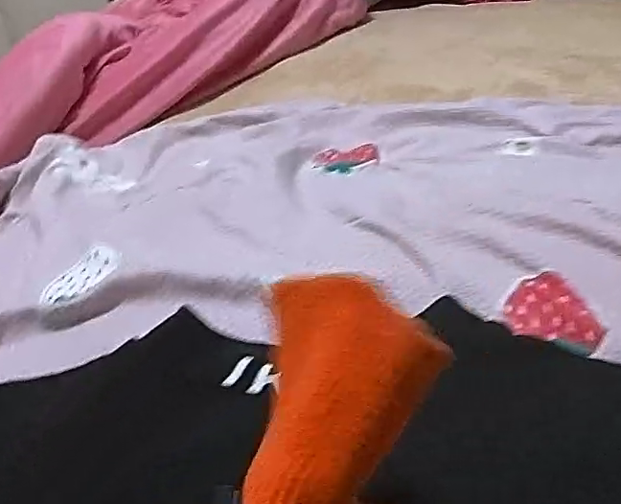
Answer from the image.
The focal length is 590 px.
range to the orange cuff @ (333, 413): 10.7 centimeters
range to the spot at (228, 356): 27.0 centimeters
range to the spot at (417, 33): 109.5 centimeters
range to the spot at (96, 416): 24.9 centimeters
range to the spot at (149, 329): 31.9 centimeters
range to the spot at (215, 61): 93.1 centimeters
